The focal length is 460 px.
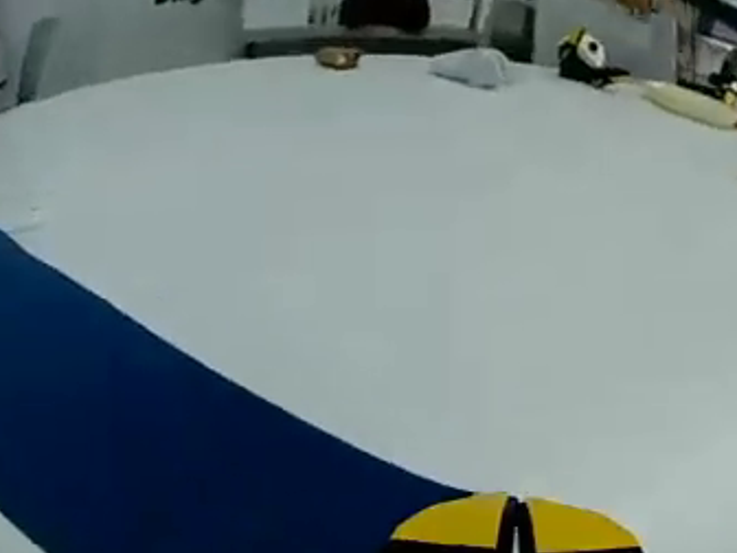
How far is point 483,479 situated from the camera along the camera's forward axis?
0.479 ft

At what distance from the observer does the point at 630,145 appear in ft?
1.50

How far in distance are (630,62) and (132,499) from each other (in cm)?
121.2

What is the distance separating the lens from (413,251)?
26.5cm

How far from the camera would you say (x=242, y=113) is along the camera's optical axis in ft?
1.65

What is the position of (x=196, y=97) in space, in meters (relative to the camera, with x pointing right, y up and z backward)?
(-0.253, 0.241, -0.584)

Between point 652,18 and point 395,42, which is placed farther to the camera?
point 395,42

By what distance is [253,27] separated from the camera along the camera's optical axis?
163.6 centimetres

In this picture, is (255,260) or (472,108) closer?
(255,260)

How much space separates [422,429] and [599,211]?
9.30 inches

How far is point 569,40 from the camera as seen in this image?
72.9cm

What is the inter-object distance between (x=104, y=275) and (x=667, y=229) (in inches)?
15.30

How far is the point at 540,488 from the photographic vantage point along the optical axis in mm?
141

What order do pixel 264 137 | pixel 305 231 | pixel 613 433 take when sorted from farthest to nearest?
1. pixel 264 137
2. pixel 305 231
3. pixel 613 433

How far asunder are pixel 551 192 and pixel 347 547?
0.984 ft

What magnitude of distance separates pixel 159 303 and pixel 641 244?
30.1 cm

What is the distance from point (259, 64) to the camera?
777 mm

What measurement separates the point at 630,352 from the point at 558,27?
0.96 m

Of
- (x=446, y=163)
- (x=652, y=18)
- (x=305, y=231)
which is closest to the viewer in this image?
(x=305, y=231)

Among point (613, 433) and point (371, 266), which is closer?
point (613, 433)

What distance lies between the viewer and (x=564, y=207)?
316mm

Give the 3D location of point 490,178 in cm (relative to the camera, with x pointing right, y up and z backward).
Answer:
(9.4, 7.8, -35.1)

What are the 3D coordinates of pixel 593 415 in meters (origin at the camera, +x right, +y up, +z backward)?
(0.088, -0.057, -0.164)
